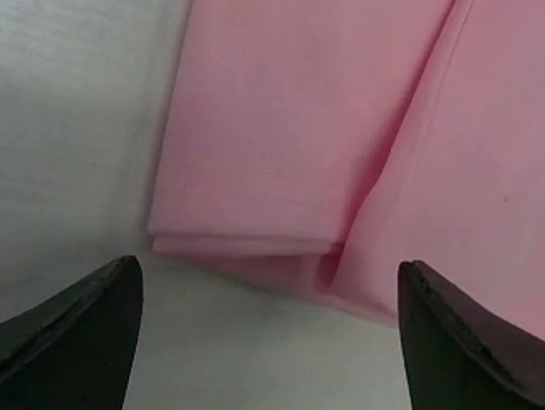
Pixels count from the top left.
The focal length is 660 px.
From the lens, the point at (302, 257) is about 0.189 metres away.
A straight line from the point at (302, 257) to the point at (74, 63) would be 0.081 metres long.
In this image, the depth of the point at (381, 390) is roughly 0.215 metres.
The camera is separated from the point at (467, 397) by 0.090 metres.
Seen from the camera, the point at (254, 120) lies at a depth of 0.174 metres.
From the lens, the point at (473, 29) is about 0.206 metres away.
